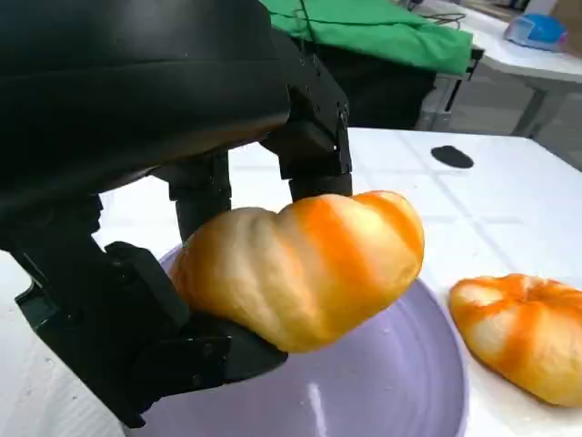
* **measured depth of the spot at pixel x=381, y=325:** 9.7 inches
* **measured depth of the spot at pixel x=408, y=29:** 25.9 inches
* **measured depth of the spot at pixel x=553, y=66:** 29.6 inches
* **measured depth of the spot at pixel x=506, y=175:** 18.6 inches
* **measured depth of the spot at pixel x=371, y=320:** 9.8 inches
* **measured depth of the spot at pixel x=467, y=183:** 17.2 inches
